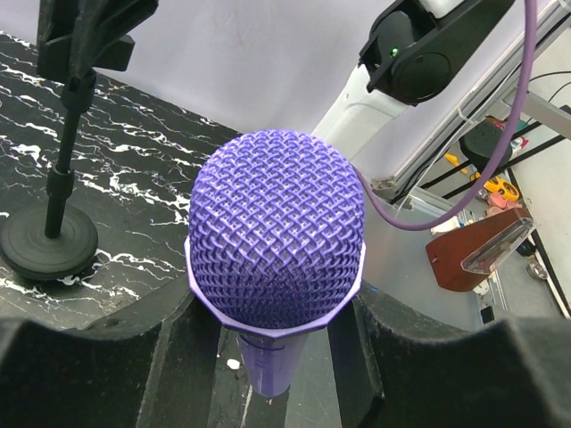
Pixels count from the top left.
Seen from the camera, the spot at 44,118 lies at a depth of 23.9in.
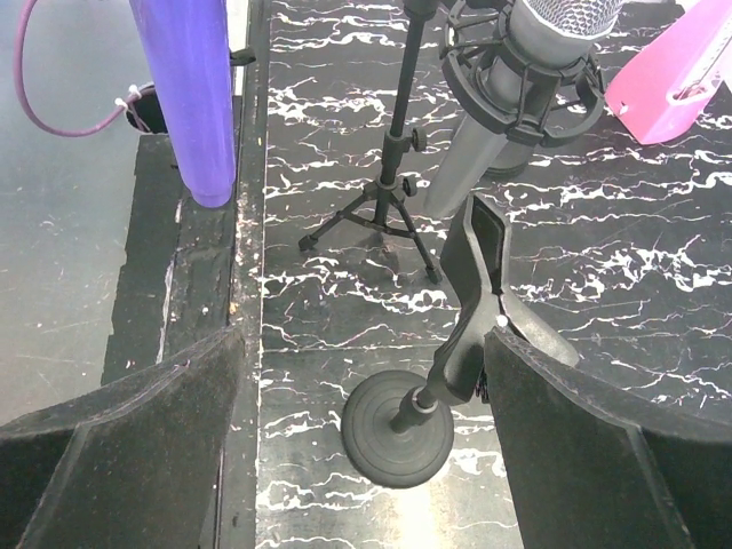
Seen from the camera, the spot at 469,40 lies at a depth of 9.5in.
